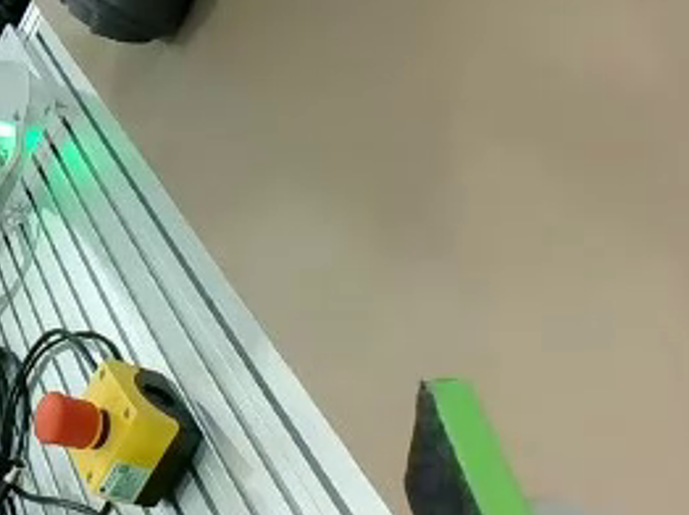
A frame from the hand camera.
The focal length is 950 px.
the depth at pixel 190,211 in inches? Just the number. 18.2
I'd like the distance from the camera to pixel 272,43. (in inches) Just the number. 17.4
Tell me the distance between pixel 356,106 and pixel 637,269. (in inches) Just the number. 6.0
how far pixel 295,400 from pixel 190,211
(in inches) Just the number. 7.1
Which is farther out, pixel 519,292 or pixel 395,69? pixel 395,69
Pick the farther one: pixel 637,269 or pixel 356,106. pixel 356,106
Please report the distance between the lens and pixel 295,400. (in inches) Just the number. 23.4
